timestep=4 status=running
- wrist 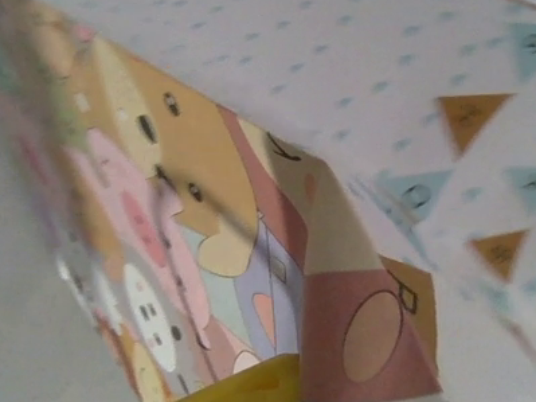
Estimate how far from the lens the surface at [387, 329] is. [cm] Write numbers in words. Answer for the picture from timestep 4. six centimetres
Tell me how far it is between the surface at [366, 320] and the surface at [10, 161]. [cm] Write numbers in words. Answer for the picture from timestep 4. thirty-three centimetres
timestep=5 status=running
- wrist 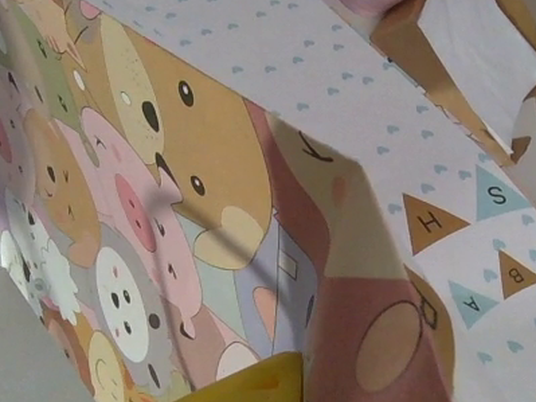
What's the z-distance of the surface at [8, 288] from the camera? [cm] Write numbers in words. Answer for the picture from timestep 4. thirty-three centimetres
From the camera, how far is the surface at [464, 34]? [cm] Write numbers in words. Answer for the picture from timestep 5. fifty-nine centimetres
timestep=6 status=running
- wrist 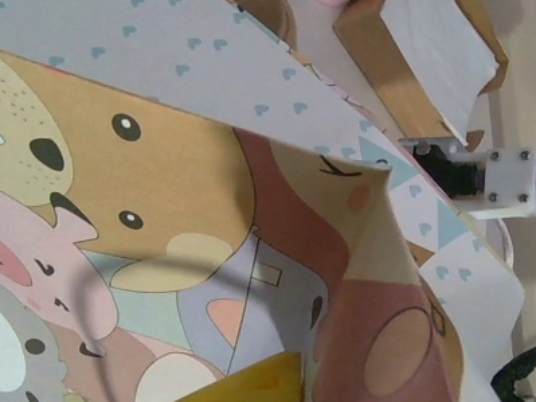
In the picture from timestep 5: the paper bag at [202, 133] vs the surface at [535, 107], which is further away the surface at [535, 107]
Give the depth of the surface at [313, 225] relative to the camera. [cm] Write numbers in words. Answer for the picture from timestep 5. ten centimetres
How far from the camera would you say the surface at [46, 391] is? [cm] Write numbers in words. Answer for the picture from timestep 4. thirty-three centimetres
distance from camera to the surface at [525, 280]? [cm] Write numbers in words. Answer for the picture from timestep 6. seventy-five centimetres
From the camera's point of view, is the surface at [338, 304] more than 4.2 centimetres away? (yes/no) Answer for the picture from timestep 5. yes
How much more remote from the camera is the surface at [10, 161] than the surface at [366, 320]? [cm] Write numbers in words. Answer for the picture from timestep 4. twenty-eight centimetres
